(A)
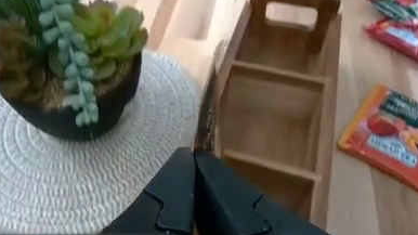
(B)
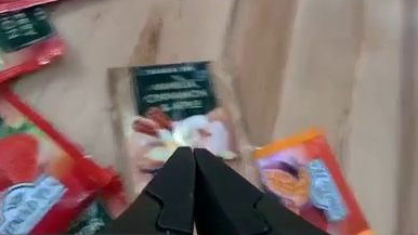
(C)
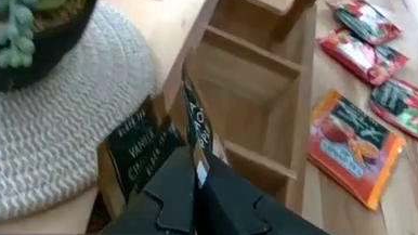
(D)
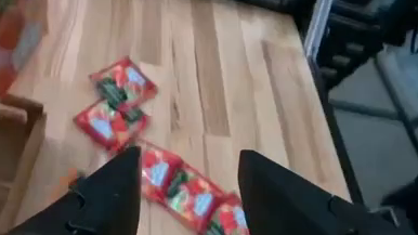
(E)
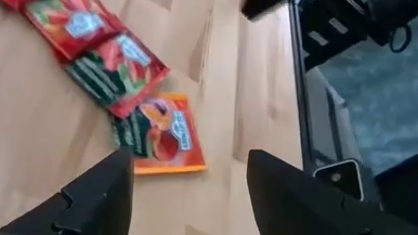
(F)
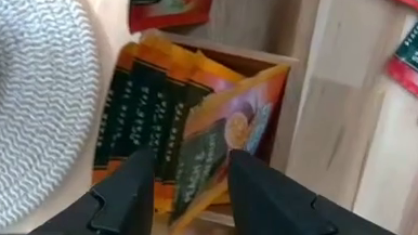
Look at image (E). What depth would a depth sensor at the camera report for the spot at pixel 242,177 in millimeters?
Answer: 306 millimeters
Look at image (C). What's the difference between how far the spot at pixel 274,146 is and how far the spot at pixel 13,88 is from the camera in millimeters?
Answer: 28 millimeters
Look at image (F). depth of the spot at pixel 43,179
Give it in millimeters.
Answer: 198 millimeters
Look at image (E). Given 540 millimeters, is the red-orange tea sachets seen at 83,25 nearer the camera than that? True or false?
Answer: true
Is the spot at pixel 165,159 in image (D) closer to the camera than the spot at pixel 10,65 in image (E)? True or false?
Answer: false
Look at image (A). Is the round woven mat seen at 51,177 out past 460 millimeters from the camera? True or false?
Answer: false
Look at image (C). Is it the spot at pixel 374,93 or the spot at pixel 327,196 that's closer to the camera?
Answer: the spot at pixel 327,196
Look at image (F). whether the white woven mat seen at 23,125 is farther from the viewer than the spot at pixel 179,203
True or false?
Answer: true
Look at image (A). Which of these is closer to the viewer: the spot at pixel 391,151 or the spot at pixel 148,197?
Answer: the spot at pixel 148,197
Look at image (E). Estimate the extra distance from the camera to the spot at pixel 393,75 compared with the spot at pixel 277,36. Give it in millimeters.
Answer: 1639 millimeters
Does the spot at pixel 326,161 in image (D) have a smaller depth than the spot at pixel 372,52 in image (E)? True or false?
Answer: true
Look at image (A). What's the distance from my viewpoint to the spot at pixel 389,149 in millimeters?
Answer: 262 millimeters
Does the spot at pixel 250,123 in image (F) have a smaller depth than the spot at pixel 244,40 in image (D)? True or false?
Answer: true
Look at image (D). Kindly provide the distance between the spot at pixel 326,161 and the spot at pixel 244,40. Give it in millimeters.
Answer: 244 millimeters
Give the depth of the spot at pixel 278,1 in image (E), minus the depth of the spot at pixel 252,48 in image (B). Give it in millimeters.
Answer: -41 millimeters
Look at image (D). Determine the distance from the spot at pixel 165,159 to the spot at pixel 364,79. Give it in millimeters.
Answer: 2194 millimeters
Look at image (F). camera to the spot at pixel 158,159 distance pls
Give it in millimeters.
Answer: 139 millimeters
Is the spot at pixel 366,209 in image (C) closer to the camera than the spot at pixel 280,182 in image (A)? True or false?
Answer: false
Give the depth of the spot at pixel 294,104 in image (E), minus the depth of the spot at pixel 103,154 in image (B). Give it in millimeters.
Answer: 262 millimeters
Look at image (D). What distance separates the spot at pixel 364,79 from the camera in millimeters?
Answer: 2344 millimeters
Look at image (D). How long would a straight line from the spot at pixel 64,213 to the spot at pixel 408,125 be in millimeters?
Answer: 2495 millimeters
